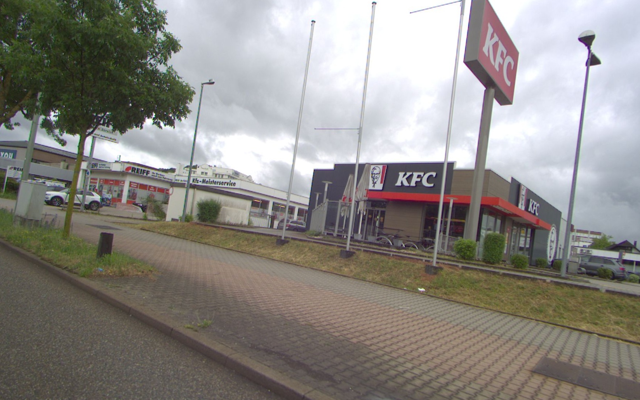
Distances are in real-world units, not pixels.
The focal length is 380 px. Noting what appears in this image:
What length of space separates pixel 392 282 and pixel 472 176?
15.3 meters

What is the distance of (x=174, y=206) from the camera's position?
81.2 feet

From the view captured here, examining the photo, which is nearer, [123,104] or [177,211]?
[123,104]

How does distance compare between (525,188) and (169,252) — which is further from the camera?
(525,188)

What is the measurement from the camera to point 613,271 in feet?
95.9

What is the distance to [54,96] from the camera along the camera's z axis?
896cm

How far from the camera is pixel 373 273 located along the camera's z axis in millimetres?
11370

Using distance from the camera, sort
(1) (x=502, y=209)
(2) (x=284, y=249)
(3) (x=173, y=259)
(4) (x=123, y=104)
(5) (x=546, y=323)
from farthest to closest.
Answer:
(1) (x=502, y=209)
(2) (x=284, y=249)
(3) (x=173, y=259)
(4) (x=123, y=104)
(5) (x=546, y=323)

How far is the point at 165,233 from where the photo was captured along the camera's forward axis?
17660 mm

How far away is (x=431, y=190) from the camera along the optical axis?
996 inches

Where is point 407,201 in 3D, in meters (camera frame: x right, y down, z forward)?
(5.99, 0.12, 26.37)

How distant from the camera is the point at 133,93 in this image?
9.18 meters

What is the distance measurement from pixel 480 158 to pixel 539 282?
38.3 feet

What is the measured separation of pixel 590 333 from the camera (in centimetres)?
727

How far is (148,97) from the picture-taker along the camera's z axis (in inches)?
364

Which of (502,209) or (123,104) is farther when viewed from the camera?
(502,209)

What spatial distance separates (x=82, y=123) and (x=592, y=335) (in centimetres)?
1186

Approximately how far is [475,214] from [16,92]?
69.7 ft

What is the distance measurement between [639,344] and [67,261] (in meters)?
10.6

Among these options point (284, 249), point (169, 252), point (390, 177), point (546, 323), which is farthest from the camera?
point (390, 177)

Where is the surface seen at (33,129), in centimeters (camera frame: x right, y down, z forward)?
(-901, -212, 1216)

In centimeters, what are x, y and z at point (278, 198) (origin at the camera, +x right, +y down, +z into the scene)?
(-483, -15, 4439)

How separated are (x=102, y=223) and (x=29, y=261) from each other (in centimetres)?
1265
